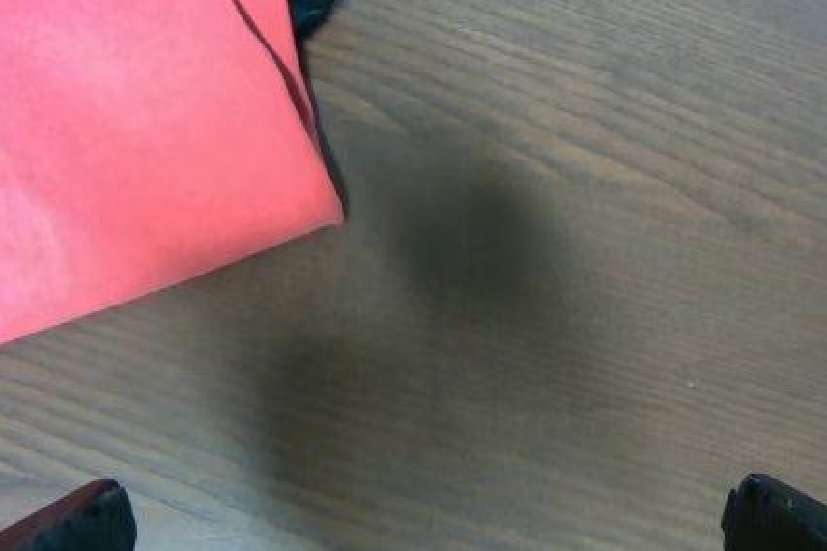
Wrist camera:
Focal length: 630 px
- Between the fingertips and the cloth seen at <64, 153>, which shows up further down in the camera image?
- the fingertips
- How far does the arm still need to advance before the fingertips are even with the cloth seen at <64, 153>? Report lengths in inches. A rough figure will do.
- 6 in
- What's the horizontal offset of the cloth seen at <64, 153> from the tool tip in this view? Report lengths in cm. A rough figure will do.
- left 13 cm
